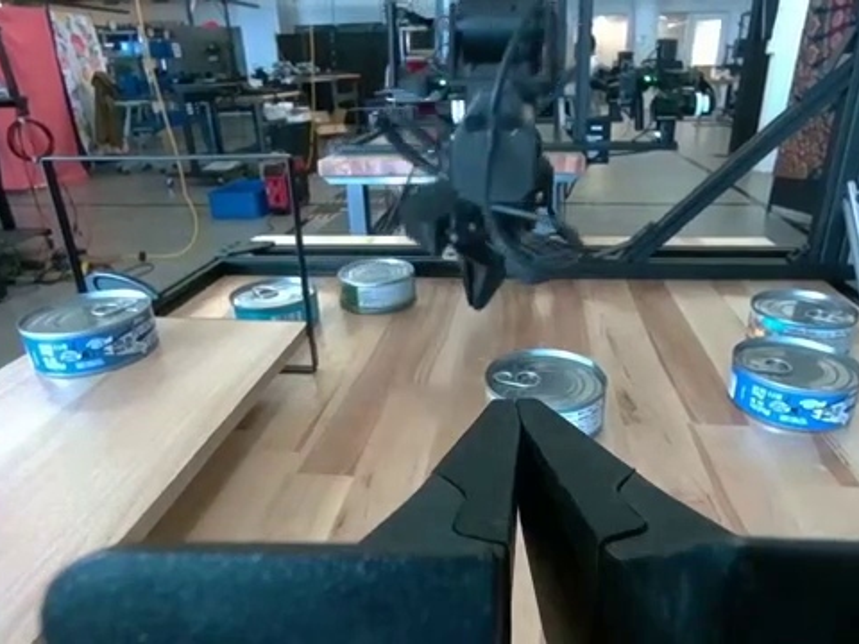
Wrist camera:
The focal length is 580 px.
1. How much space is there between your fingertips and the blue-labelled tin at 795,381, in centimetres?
35.9 cm
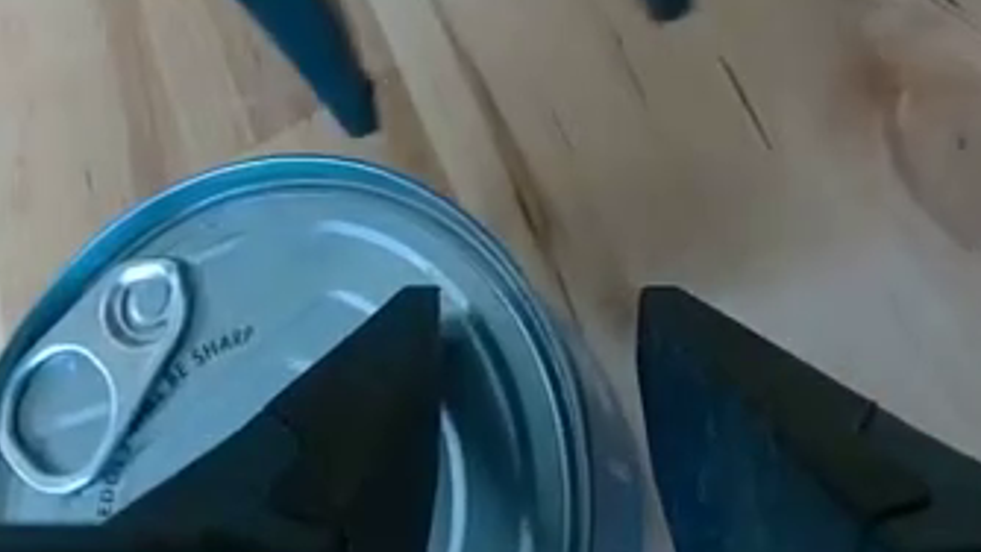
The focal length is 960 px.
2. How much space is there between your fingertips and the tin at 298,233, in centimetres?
3.6 cm
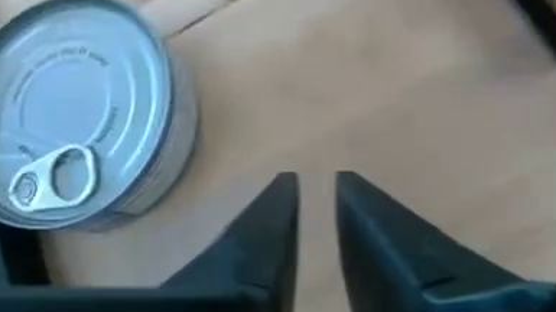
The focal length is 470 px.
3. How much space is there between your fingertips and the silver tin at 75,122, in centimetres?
9.7 cm
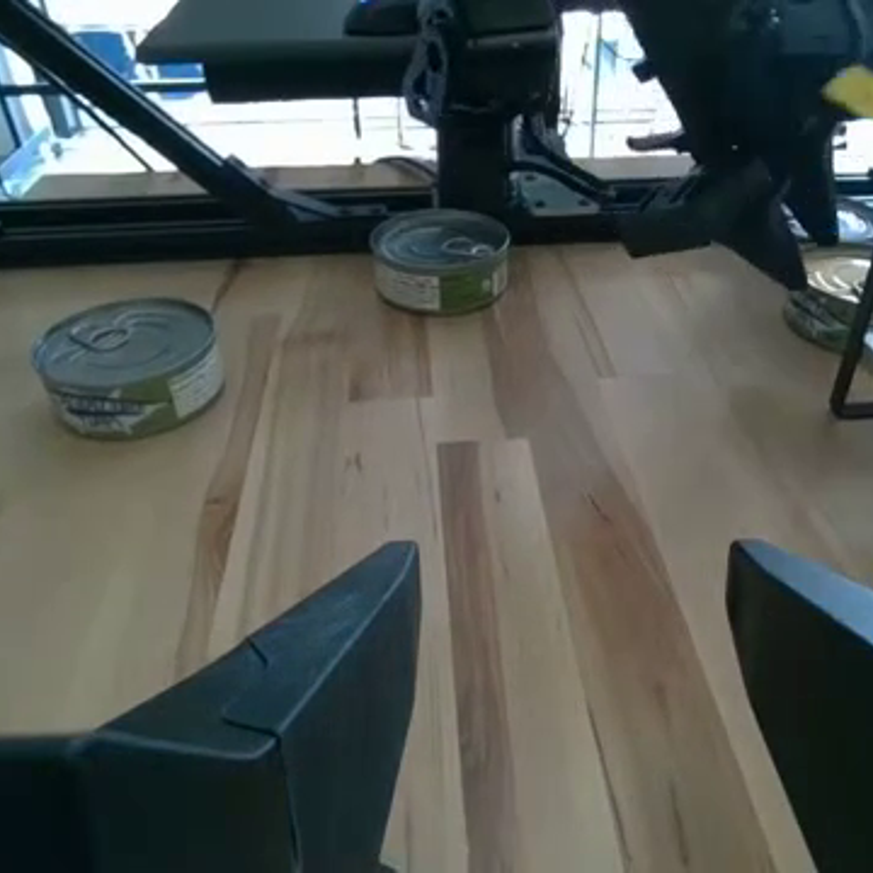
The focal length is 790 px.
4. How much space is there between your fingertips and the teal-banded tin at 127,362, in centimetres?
33.5 cm
